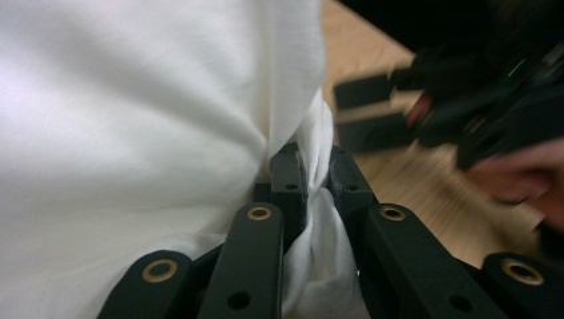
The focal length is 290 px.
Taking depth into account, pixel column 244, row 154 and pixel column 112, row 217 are 2.5 in apart.
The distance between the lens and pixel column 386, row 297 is 2.6 in.
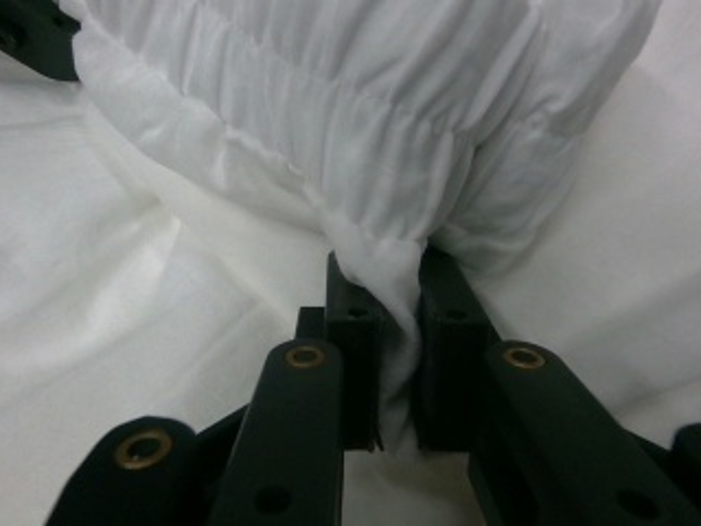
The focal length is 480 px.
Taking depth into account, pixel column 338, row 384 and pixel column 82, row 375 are 4.2 in apart.
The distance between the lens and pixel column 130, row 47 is 5.4 in.
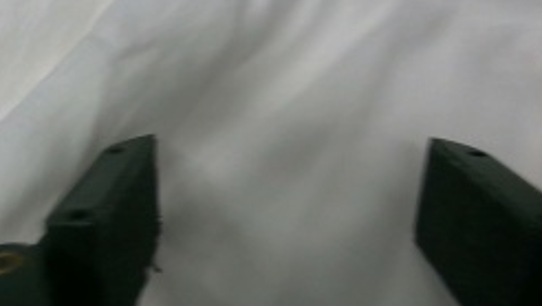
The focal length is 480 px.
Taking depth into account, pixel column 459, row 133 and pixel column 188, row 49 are 3.1 in apart.
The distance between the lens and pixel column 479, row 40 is 5.8 in.
